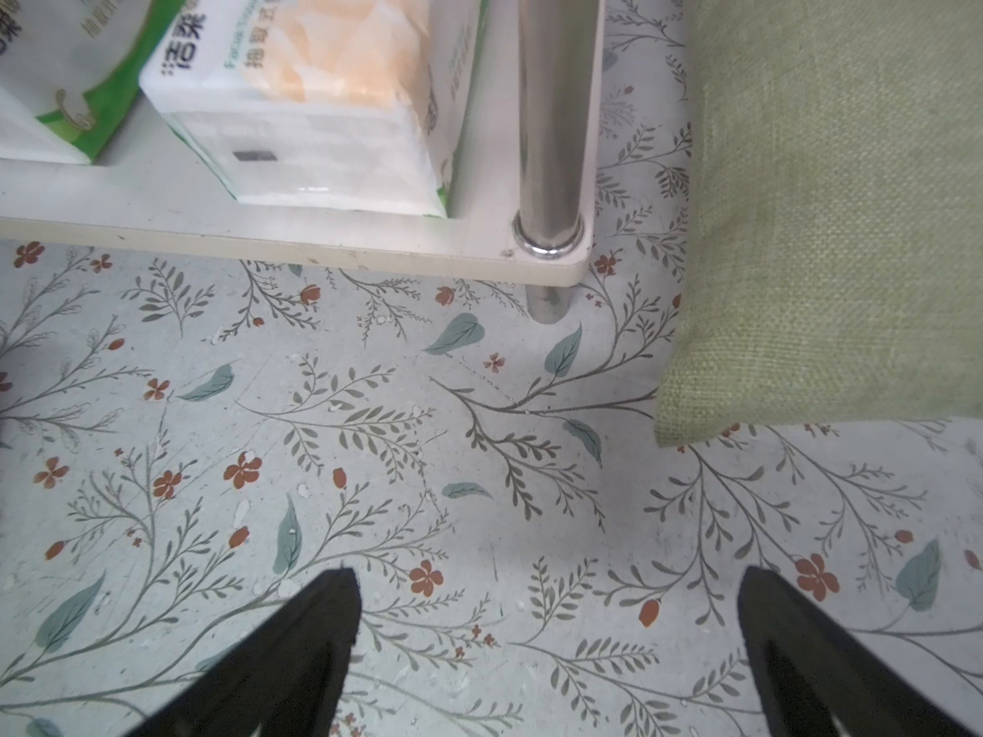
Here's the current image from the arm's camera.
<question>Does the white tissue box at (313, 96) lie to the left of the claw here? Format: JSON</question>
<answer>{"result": true}</answer>
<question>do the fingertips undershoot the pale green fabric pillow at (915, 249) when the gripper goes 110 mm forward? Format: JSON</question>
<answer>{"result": false}</answer>
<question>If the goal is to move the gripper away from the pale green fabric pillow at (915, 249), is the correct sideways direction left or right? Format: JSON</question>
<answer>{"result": "left"}</answer>
